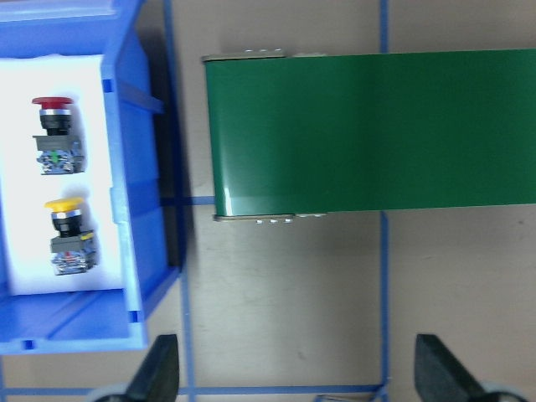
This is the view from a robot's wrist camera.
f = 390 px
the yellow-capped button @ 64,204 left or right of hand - left
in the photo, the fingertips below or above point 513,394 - above
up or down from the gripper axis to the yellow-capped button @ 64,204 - up
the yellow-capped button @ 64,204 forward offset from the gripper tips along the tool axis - 0.244m
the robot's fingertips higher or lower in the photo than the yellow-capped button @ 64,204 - lower
